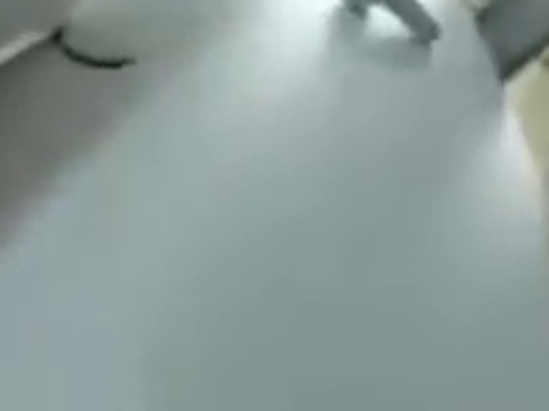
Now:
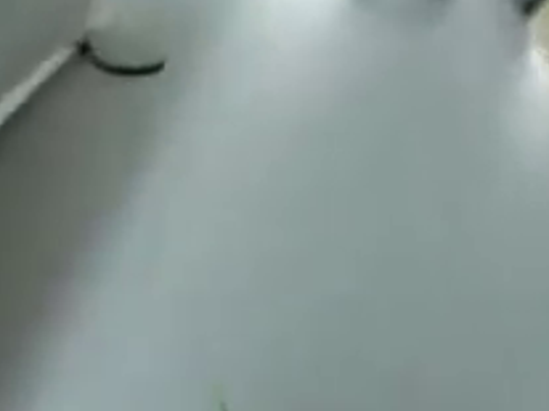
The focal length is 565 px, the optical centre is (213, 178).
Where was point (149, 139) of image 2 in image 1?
[100, 124]
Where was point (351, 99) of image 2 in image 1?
[307, 122]
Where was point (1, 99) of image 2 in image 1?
out of view
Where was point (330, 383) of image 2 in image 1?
[230, 371]
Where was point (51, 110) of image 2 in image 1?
[14, 84]
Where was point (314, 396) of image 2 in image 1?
[211, 381]
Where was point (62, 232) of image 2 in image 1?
out of view
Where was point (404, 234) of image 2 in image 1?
[334, 249]
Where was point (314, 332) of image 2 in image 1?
[223, 322]
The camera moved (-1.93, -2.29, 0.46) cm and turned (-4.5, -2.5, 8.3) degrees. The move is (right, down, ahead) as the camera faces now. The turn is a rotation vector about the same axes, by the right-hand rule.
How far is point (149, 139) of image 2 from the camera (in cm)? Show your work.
In image 1: (100, 124)
Lens distortion: small
With the camera's turn undone = (100, 124) rotated by (4.5, 2.5, -8.3) degrees = (115, 95)
Parallax in y = 95 − 139 = -44 px
Pixels from centre = 95 − 178 = -83 px
Depth = (focal length × move down − pixels from centre × move ahead) / parallax = (565 × (-2.29) − (-83) × 0.46) / (-44) = (-1293.85 − (-38.18)) / (-44) = -1255.67 / (-44) = 28.5 cm
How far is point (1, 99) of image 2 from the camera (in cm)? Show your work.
In image 1: out of view, so can't triangulate
Estimated depth ≈ 27.8 cm
